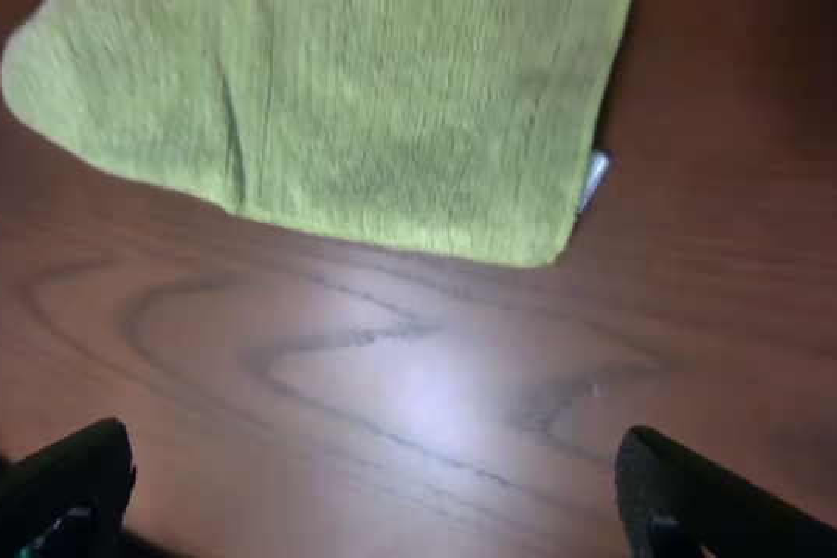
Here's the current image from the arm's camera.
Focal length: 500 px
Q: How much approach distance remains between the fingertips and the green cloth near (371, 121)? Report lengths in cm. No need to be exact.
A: 14 cm
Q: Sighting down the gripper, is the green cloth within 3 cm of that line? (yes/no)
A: No
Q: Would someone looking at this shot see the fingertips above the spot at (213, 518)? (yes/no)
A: Yes
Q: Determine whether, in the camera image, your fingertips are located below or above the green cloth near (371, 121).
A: Below
